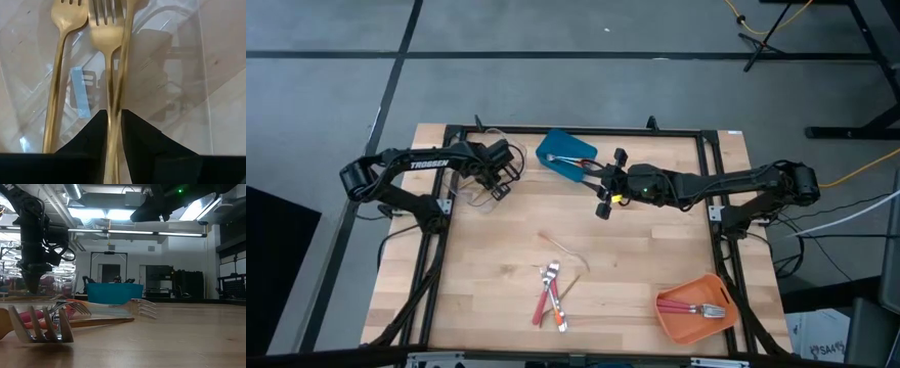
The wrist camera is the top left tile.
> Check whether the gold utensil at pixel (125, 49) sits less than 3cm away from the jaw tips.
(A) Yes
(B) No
(B)
